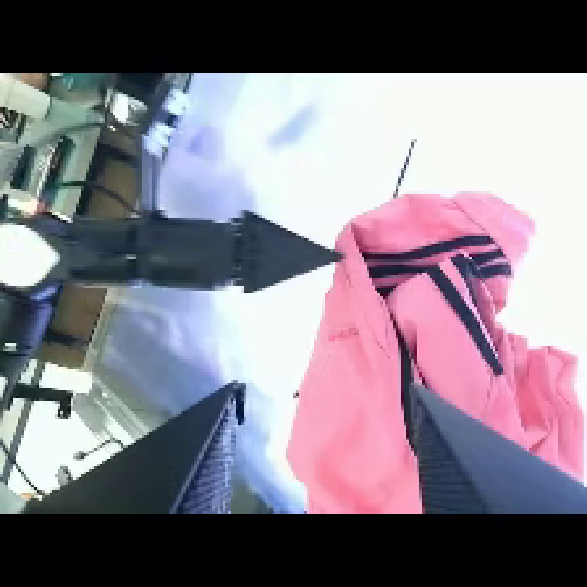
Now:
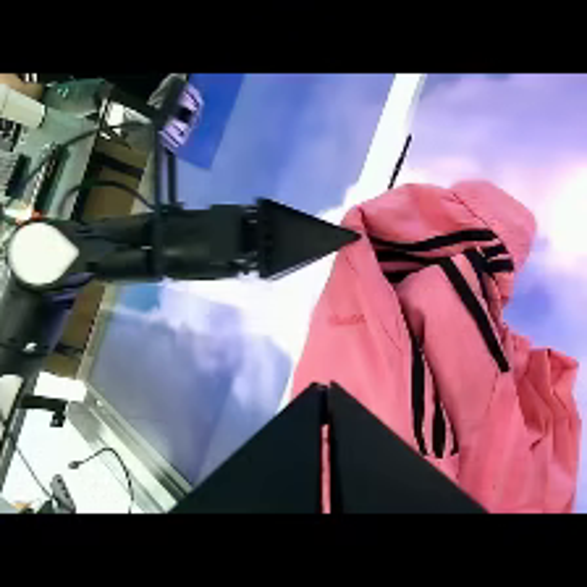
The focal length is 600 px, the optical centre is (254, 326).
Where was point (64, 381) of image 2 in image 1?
[70, 373]
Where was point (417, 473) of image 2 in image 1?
on the gripper
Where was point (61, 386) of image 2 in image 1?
[67, 378]
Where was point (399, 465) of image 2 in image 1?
on the gripper
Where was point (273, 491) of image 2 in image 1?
on the gripper
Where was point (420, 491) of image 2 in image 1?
on the gripper
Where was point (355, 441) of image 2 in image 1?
on the gripper
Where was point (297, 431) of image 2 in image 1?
on the gripper
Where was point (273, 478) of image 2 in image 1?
on the gripper
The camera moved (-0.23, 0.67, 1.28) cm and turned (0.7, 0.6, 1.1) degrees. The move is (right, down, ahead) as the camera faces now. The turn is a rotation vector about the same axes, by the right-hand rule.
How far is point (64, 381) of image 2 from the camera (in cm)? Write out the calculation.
In image 1: (70, 373)
Lens distortion: small
Corrected for the turn = (70, 373) rotated by (-0.7, -0.6, -1.1) degrees = (64, 384)
Shift in y = 384 - 381 = 3 px, too small to triangulate
Depth ≈ 116.1 cm
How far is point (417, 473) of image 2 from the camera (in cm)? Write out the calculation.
In image 1: it moves with the camera, so can't triangulate
Depth ≈ 11.3 cm
